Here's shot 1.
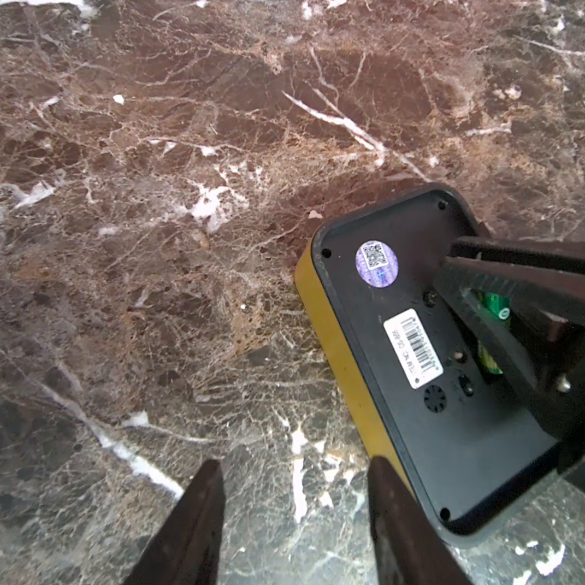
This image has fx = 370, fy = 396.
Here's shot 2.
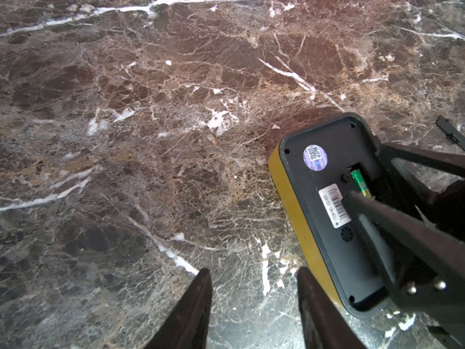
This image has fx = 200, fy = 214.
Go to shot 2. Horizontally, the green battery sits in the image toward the right.
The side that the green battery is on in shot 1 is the right.
